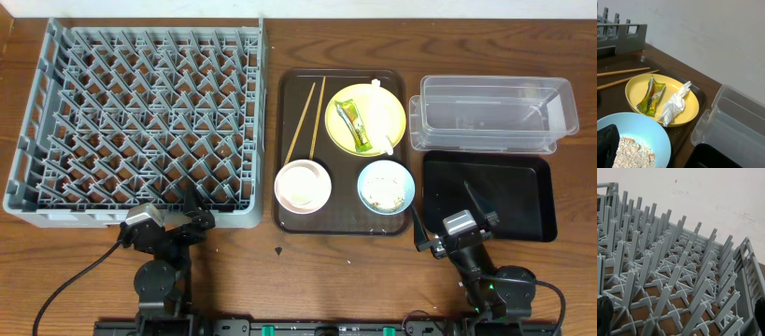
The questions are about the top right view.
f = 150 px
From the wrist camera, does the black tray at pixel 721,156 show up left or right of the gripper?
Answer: right
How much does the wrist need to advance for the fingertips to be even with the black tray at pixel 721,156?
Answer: 11.6 cm
